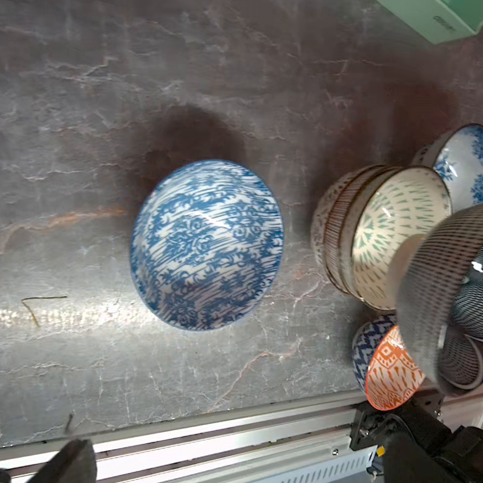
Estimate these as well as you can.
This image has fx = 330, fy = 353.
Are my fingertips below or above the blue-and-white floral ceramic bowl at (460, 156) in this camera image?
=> In the camera image, the fingertips are below the blue-and-white floral ceramic bowl at (460, 156).
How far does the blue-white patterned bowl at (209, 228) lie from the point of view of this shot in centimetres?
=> 28.3 centimeters from the camera.
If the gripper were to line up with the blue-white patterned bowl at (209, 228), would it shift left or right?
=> Confirmed: left.
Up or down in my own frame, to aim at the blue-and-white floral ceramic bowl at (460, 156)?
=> I'd say up.
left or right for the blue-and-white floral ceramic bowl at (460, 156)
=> Right, no doubt.
